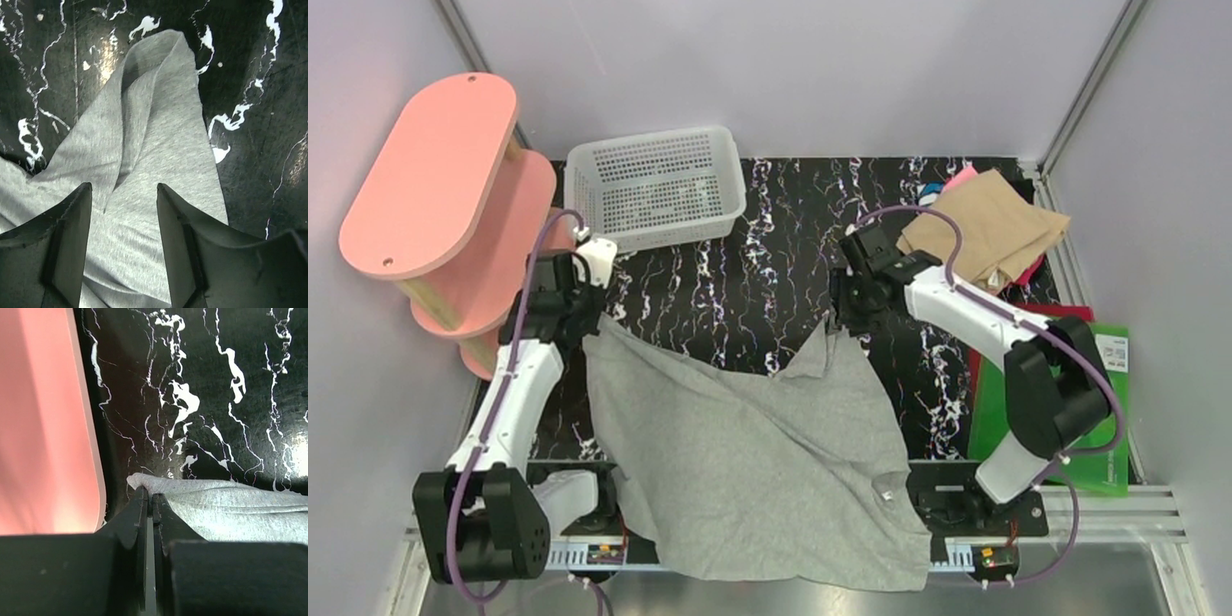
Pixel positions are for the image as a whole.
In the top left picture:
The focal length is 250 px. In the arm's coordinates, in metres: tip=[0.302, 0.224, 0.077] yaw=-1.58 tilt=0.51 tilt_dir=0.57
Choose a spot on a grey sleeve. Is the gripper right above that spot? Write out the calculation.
Grey sleeve: pixel (155, 115)
Spot straight below the gripper: (147, 146)
Error right in the image ≈ 0.007 m
Error up in the image ≈ 0.027 m
Image right, in the arm's axes = (cos(yaw), sin(yaw)) = (cos(-1.58), sin(-1.58)) = (-0.009, -1.000)
Image up, in the arm's axes = (-sin(yaw), cos(yaw)) = (1.000, -0.009)
Move = error right × image right + error up × image up = 0.007 × (-0.009, -1.000) + 0.027 × (1.000, -0.009) = (0.027, -0.007) m
Target = tip + move = (0.302, 0.224) + (0.027, -0.007) = (0.329, 0.217) m
Length of the move = √(0.027² + (-0.007)²) = 0.028 m
Lined up (within 0.02 m)? 0.028 ≥ 0.02, so no
